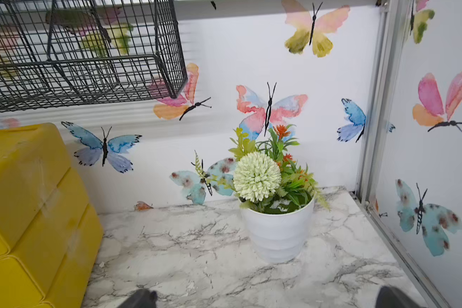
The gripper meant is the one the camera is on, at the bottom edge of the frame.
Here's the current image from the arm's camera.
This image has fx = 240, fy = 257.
### What's the z-distance of the white potted plant at x=278, y=229 from the camera?
A: 35 centimeters
B: 70 centimeters
A

### Is the white potted plant at x=278, y=229 right of the gripper or left of it?
A: left
B: right
B

